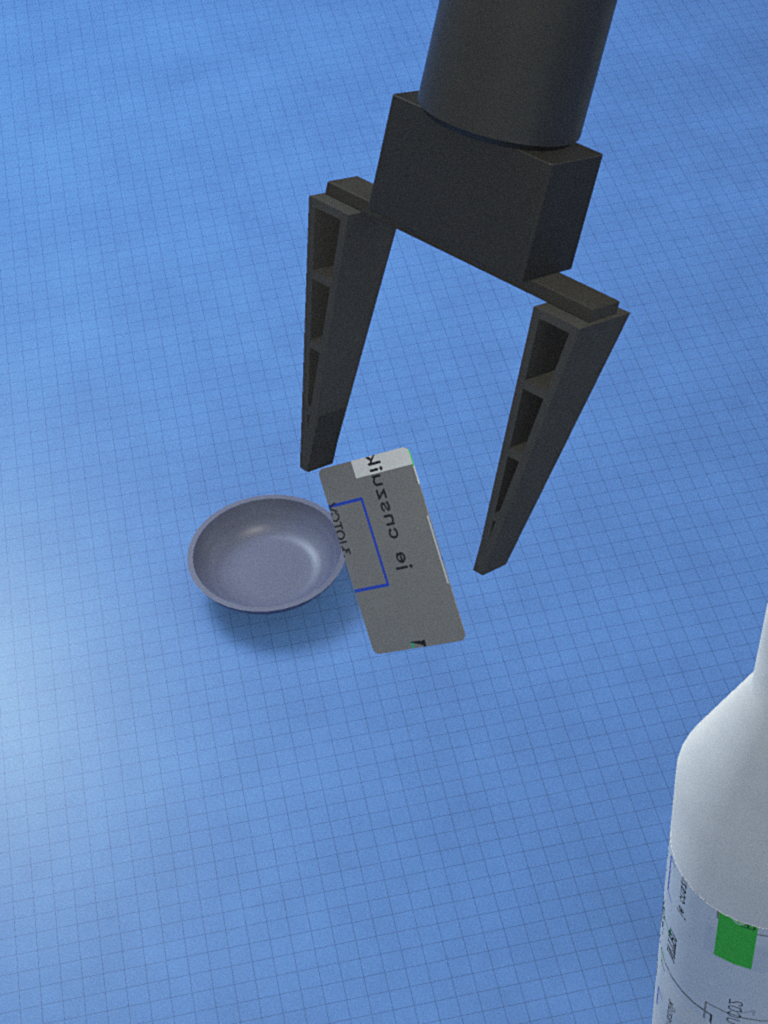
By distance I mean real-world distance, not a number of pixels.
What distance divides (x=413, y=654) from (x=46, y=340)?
0.344m

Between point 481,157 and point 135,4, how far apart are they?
791 millimetres

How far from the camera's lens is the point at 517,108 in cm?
66.9

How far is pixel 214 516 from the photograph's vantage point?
988 millimetres

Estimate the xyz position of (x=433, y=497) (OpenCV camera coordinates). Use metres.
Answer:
(0.027, -0.008, 1.015)

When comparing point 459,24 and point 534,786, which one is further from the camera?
point 534,786

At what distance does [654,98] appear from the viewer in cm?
127.7

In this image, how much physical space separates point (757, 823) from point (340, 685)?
34.4 centimetres

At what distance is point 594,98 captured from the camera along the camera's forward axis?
1.281 metres

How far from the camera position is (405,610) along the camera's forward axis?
2.616 ft

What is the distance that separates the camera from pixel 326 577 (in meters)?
0.964

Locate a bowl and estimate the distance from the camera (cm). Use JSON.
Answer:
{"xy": [265, 554], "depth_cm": 98.6}

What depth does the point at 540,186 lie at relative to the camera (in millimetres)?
678

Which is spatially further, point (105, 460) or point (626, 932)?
point (105, 460)

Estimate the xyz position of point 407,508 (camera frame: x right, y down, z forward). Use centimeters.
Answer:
(1.0, -0.1, 78.2)

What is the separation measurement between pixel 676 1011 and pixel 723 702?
0.512 feet

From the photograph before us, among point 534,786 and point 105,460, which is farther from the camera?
point 105,460

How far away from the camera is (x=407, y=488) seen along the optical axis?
0.779 metres
